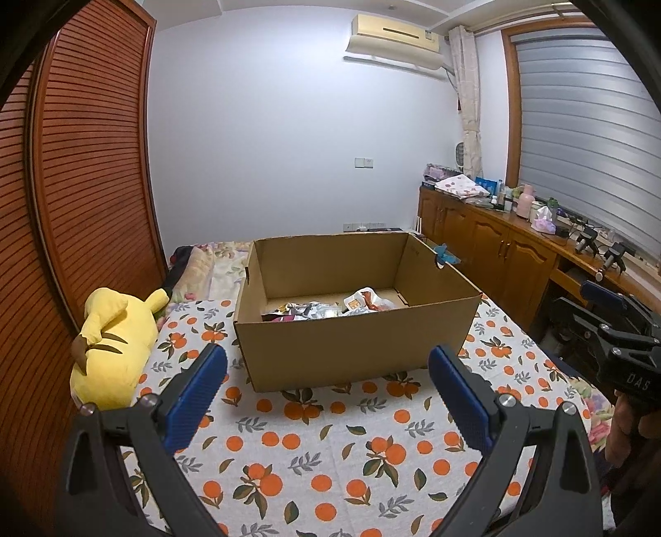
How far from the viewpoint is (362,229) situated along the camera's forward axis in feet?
7.74

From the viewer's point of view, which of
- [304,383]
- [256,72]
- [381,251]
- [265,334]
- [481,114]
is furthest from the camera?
[481,114]

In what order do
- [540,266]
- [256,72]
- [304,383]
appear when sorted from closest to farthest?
[304,383]
[540,266]
[256,72]

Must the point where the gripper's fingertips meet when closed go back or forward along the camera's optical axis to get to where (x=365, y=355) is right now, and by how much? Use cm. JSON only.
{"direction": "forward", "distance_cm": 16.1}

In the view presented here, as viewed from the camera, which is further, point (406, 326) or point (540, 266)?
point (540, 266)

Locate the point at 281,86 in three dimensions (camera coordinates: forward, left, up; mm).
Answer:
(1599, 381, 1502)

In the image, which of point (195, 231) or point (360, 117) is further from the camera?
point (195, 231)

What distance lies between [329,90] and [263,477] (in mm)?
2280

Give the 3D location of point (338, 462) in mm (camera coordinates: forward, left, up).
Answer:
(217, -11, -201)

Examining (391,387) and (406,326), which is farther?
(391,387)

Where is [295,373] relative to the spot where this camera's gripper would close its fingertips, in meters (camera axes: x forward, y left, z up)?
(0.157, 0.040, -0.084)

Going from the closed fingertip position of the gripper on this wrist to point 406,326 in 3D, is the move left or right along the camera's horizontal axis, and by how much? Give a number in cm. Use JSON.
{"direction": "right", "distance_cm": 8.9}

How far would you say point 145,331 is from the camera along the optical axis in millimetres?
533

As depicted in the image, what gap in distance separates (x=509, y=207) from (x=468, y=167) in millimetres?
542

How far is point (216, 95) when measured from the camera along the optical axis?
1506mm

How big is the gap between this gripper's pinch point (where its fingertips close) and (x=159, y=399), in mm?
88

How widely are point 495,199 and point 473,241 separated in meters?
0.40

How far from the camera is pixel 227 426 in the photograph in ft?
0.81

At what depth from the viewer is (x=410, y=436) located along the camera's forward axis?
0.795ft

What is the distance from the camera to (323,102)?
1734mm

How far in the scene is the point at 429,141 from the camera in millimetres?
2045

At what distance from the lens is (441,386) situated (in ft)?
0.31

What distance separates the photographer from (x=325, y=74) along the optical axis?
1610 millimetres

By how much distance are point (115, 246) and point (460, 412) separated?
1.08 meters

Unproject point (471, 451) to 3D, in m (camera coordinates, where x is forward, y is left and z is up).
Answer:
(0.209, -0.167, -0.208)

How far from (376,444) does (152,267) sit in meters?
1.23

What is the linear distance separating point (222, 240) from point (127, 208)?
1.34 meters
